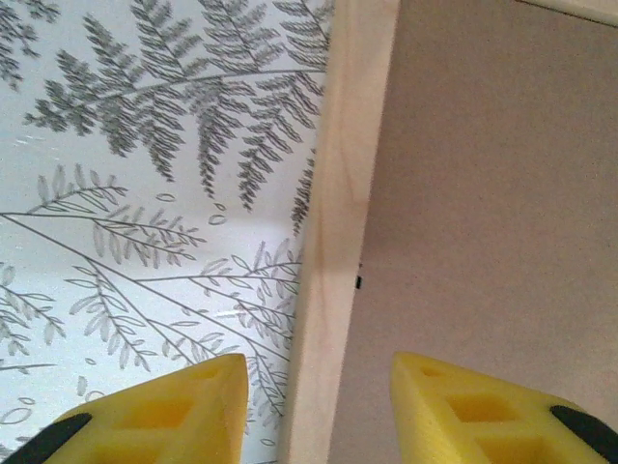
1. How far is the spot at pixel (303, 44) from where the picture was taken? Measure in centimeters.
11.5 cm
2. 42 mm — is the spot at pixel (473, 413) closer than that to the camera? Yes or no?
No
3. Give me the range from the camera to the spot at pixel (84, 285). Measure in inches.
4.6 in
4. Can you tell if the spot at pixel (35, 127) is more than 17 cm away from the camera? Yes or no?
No
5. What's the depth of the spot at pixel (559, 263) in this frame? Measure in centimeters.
14.8 cm
